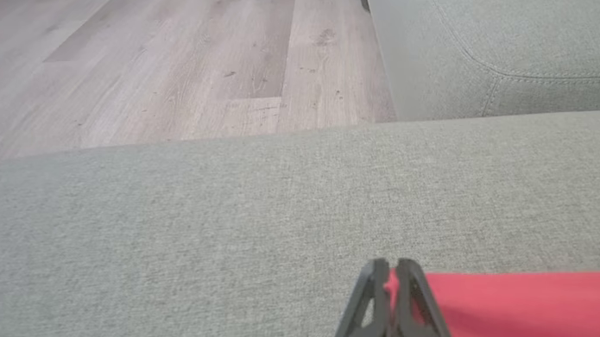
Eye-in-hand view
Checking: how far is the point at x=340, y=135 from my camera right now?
Estimated at 29.6 cm.
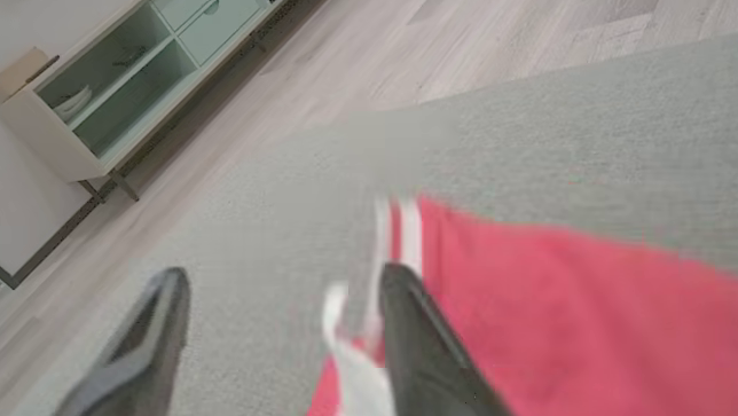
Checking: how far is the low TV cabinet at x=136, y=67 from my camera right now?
Estimated at 186.7 cm.
